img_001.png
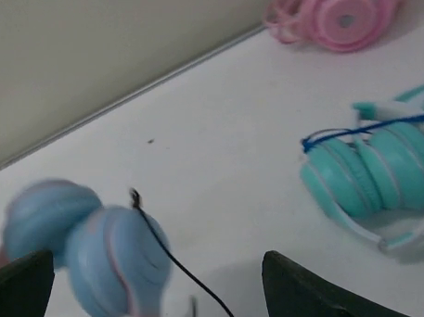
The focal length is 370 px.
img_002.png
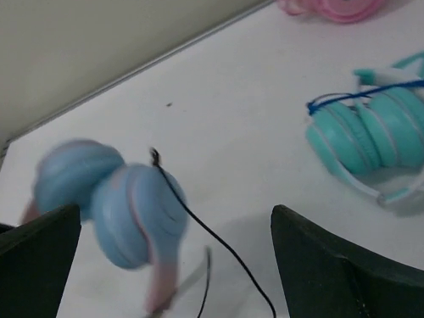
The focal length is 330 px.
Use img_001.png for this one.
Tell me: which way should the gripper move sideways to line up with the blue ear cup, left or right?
left
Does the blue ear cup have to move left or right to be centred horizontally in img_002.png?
right
